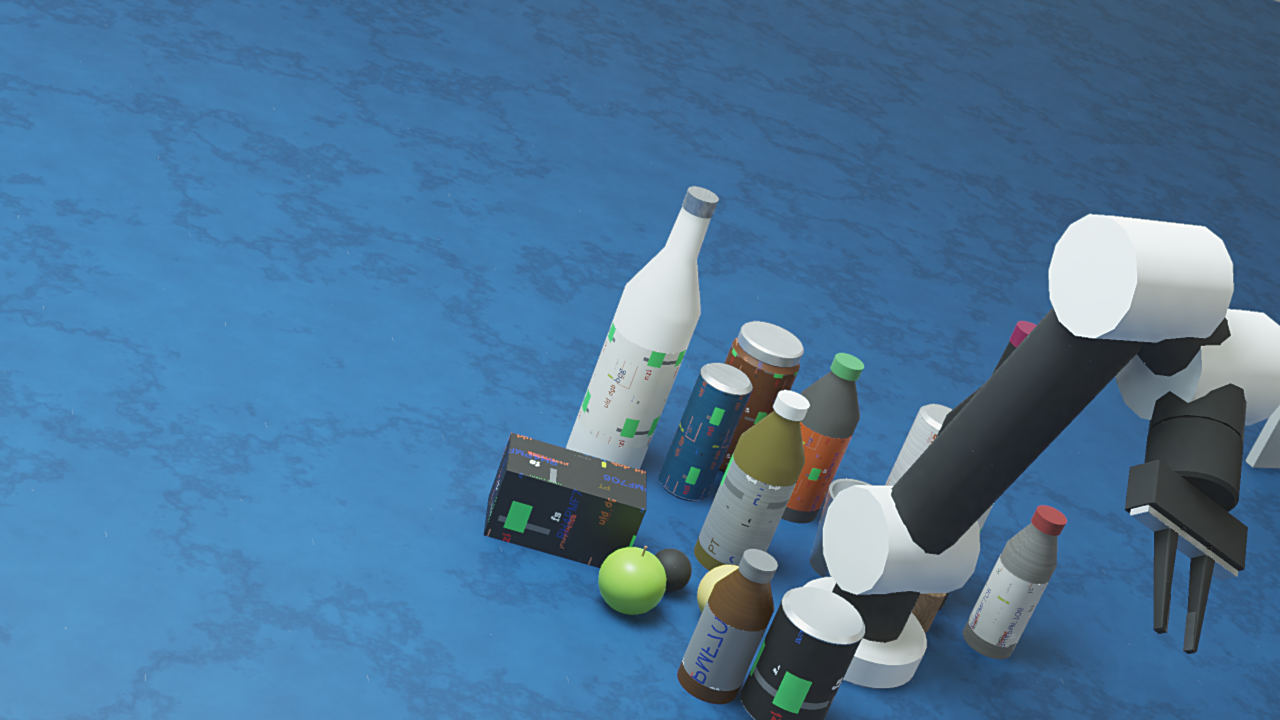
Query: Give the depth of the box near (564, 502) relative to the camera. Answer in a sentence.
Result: I'd estimate 5.9 ft.
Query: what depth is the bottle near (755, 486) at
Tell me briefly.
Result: 6.1 ft or so.
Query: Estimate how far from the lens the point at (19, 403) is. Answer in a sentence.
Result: The point at (19, 403) sits about 5.8 ft away.
